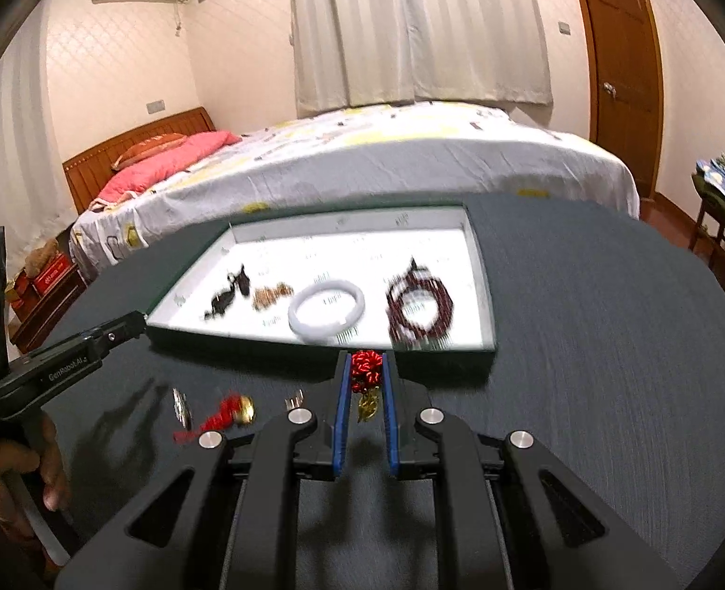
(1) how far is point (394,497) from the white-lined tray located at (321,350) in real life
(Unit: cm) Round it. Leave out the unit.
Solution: 10
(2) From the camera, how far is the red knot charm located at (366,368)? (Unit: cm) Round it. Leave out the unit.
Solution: 12
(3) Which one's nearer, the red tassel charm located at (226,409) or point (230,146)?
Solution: red tassel charm located at (226,409)
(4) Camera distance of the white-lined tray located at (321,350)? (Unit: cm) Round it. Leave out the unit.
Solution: 18
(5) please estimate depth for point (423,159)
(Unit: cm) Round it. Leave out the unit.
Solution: 48
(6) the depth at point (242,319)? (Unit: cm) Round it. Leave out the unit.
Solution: 27
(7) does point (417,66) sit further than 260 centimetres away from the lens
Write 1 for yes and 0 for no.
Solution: 0
